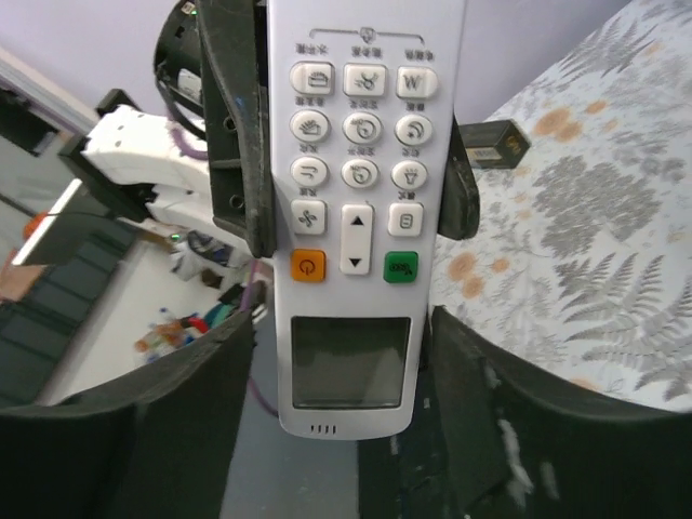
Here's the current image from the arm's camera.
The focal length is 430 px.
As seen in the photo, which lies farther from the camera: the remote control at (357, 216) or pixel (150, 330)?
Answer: pixel (150, 330)
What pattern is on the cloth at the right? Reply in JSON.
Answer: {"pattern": "ferns and flowers"}
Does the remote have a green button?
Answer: Yes, it has one.
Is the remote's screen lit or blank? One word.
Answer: Blank
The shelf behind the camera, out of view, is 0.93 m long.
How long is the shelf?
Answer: The shelf is 0.93 m long.
